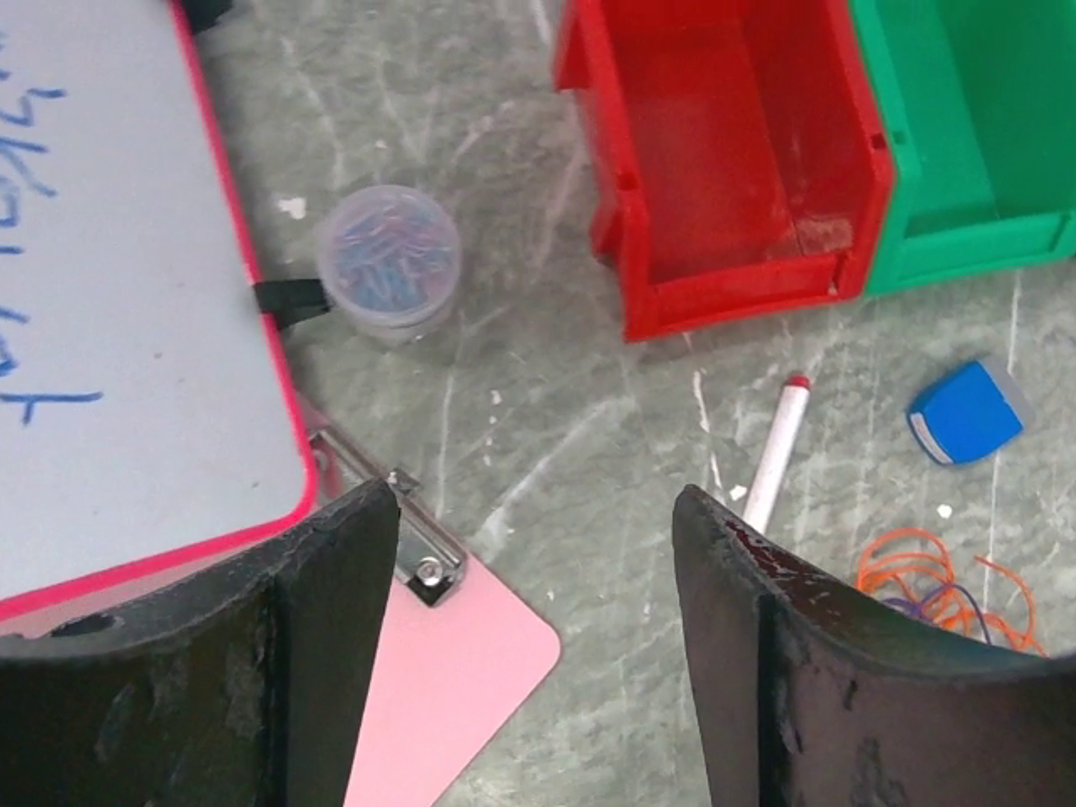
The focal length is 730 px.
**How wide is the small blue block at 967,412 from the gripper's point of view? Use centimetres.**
6 centimetres.

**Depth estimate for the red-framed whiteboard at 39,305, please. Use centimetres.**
24 centimetres.

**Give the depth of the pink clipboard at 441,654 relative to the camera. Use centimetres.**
33 centimetres.

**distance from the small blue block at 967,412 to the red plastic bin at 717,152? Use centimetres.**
19 centimetres.

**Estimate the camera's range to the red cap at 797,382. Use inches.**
14 inches.

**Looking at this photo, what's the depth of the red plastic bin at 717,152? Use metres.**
0.38 metres.

